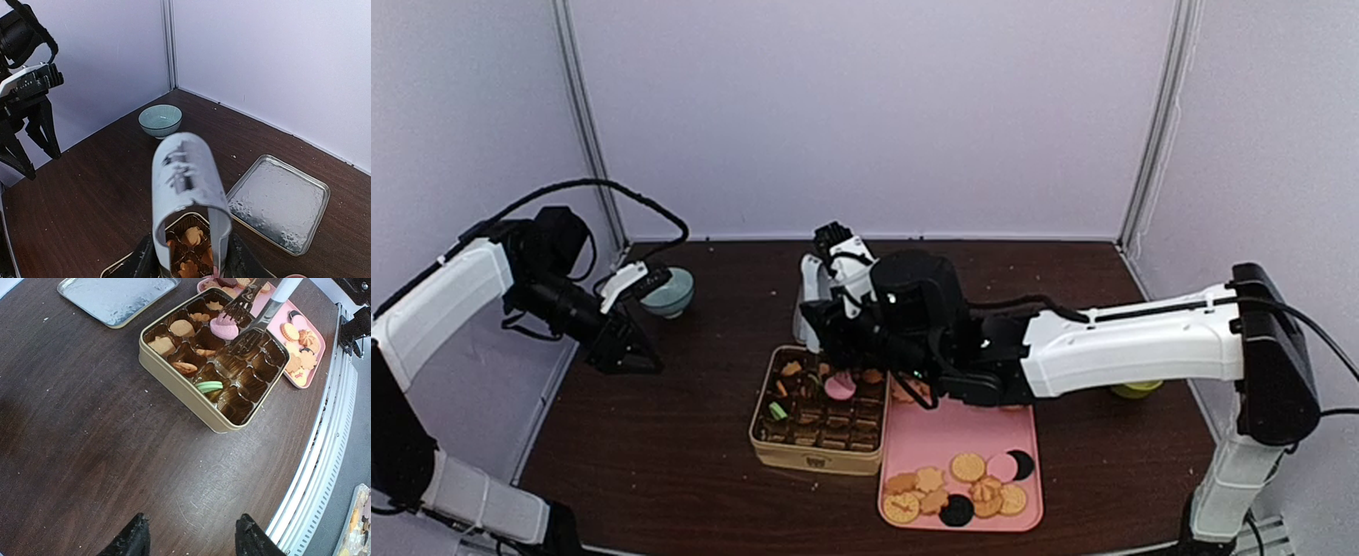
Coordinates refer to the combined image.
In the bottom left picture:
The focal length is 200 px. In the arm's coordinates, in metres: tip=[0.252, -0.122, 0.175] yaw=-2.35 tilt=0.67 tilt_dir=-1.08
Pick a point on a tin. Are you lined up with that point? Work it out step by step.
Tin: at (174, 388)
Where the gripper would land, going straight down: (163, 487)
Error right in the picture ~ 0.008 m
Error up in the picture ~ 0.131 m
Picture right, in the arm's axes = (cos(yaw), sin(yaw)) = (cos(-2.35), sin(-2.35)) = (-0.703, -0.711)
Picture up, in the arm's axes = (-sin(yaw), cos(yaw)) = (0.711, -0.703)
Move = error right * picture right + error up * picture up = 0.008 * (-0.703, -0.711) + 0.131 * (0.711, -0.703) = (0.088, -0.098) m
Target = tip + move = (0.252, -0.122) + (0.088, -0.098) = (0.340, -0.220) m
Length of the move = sqrt(0.088**2 + (-0.098)**2) = 0.132 m
Lined up (within 0.02 m)? 0.132 >= 0.02, so no
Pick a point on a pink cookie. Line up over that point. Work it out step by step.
Pink cookie: at (223, 329)
Where the gripper would land, going straight down: (163, 487)
Error right in the picture ~ 0.070 m
Error up in the picture ~ 0.217 m
Picture right, in the arm's axes = (cos(yaw), sin(yaw)) = (cos(-2.35), sin(-2.35)) = (-0.703, -0.711)
Picture up, in the arm's axes = (-sin(yaw), cos(yaw)) = (0.711, -0.703)
Move = error right * picture right + error up * picture up = 0.070 * (-0.703, -0.711) + 0.217 * (0.711, -0.703) = (0.105, -0.202) m
Target = tip + move = (0.252, -0.122) + (0.105, -0.202) = (0.357, -0.324) m
Length of the move = sqrt(0.105**2 + (-0.202)**2) = 0.228 m
Lined up before moving (within 0.02 m)? 0.228 >= 0.02, so no
